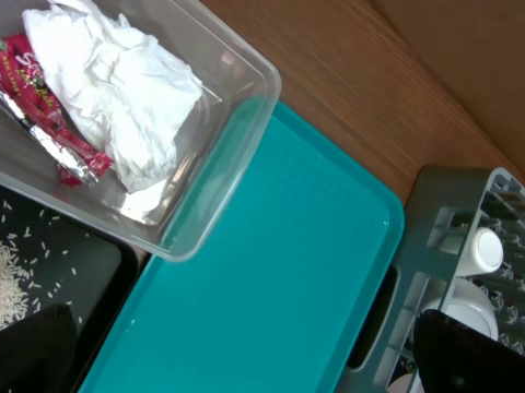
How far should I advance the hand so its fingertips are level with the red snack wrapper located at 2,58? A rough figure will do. 9 inches.
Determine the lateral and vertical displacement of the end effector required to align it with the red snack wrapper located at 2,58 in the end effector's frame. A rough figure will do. 7 inches left, 2 inches up.
